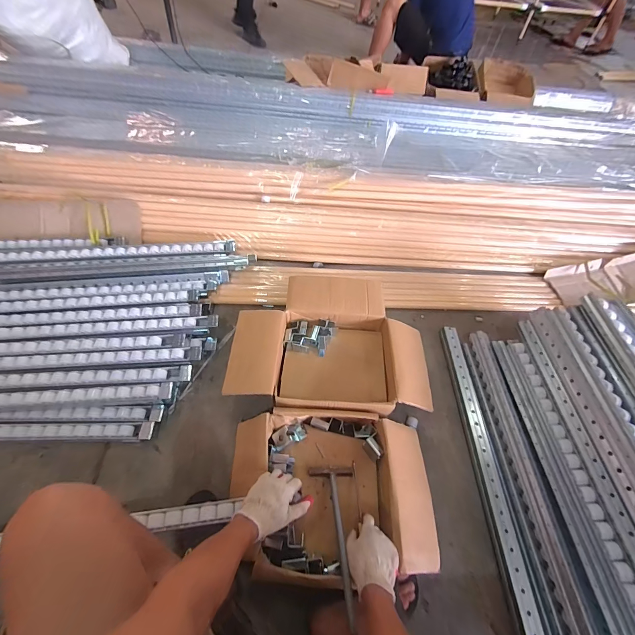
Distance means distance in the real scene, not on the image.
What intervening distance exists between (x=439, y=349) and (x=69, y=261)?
47.95 inches

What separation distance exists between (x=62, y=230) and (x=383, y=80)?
1.570m

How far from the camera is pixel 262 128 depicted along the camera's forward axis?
154.3 cm

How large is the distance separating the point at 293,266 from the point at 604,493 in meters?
1.049

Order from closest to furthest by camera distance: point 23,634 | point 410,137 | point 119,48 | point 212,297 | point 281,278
1. point 23,634
2. point 212,297
3. point 281,278
4. point 410,137
5. point 119,48

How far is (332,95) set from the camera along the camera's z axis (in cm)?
158.2

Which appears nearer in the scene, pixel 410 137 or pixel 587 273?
pixel 587 273

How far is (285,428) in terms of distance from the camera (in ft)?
2.620

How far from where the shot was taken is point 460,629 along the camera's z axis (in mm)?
668

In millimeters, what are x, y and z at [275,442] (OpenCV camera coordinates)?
(-105, 316, 792)

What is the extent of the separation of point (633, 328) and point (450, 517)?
67.0cm

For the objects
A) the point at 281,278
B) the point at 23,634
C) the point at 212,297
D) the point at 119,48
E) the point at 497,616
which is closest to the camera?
the point at 23,634

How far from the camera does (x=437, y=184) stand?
1309mm

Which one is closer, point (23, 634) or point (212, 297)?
point (23, 634)

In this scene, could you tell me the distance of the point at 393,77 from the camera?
1.871m

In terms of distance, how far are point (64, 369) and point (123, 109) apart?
1.418 m

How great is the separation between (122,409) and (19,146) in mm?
1205

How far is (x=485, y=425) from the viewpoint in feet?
2.862

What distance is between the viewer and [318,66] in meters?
1.853

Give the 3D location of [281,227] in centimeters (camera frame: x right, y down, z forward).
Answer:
(-14.1, -34.5, 123.6)

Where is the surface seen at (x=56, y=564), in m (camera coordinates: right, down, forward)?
(-0.308, 0.292, 0.366)

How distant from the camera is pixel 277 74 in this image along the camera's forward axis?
1.979 meters

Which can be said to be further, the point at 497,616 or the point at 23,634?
the point at 497,616
